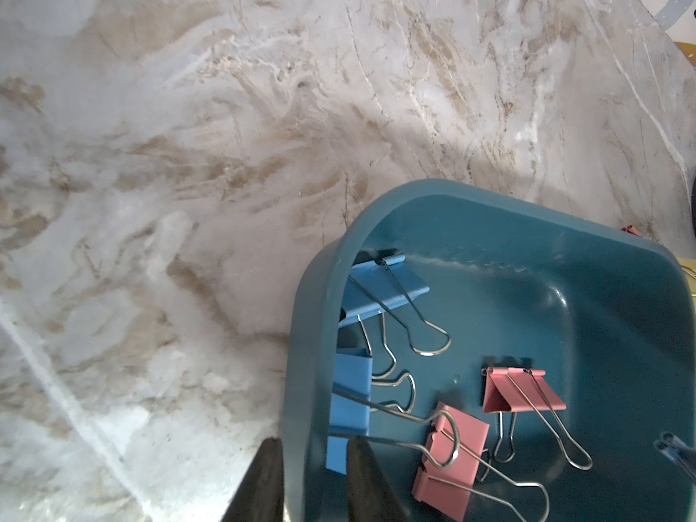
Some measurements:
A straight line from the surface at column 555, row 418 to the surface at column 243, row 136 would be 248 millimetres long.
The Euclidean distance from the surface at column 442, row 451 to the surface at column 647, row 503 measures 127 millimetres.
Seen from the camera, the surface at column 434, row 445 lies at a depth of 176 millimetres.
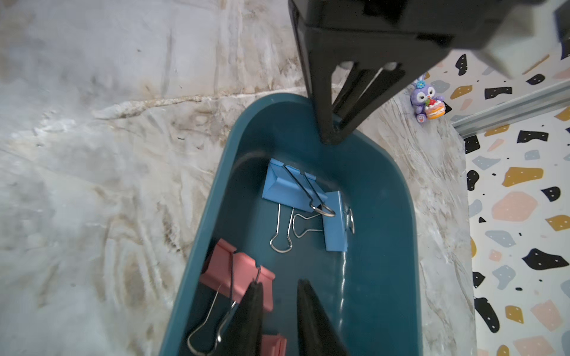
A straight line from the surface at column 463, row 281 to the surface at column 296, row 281 would be 341 millimetres long.
The Euclidean distance from the surface at column 410, row 114 to the surface at column 495, row 175 measures 256 millimetres.
Seen from the camera, the surface at column 495, row 175 lies at a depth of 421 millimetres.
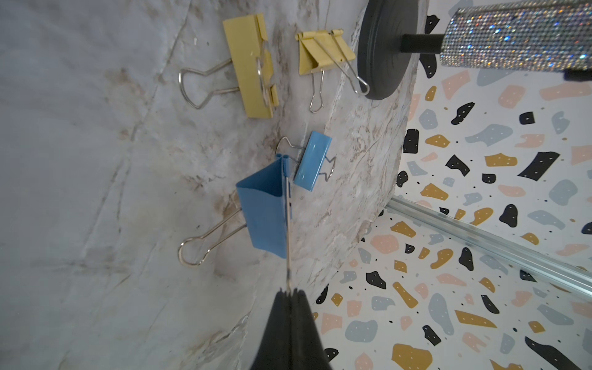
A straight line from the surface at column 387, row 169 to the surface at column 73, row 210 would be 432 millimetres long.
The Euclidean distance from the surface at column 379, row 182 to the surface at column 348, row 178 measures 133 millimetres.
Seen from the camera, the surface at column 232, row 193 lies at a depth of 158 millimetres.
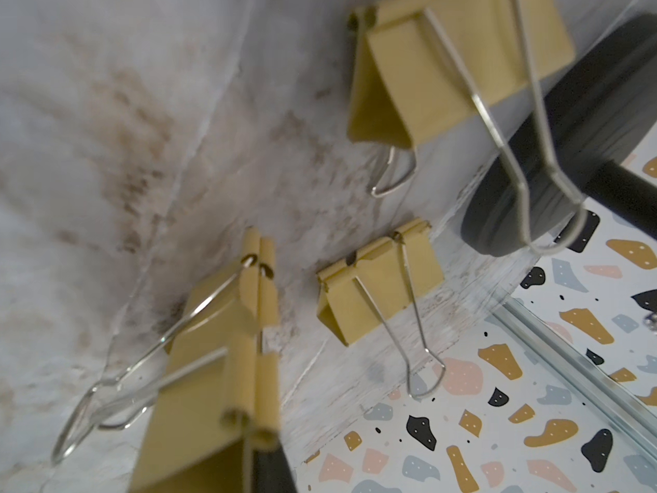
A straight line from the surface at column 329, row 477 to the surface at column 402, row 231 would be 437 millimetres long.
The Euclidean distance from the surface at column 278, row 451 to the surface at column 321, row 360 measures 127 millimetres.
Seen from the camera, the surface at column 321, row 360 lies at a depth of 204 millimetres.
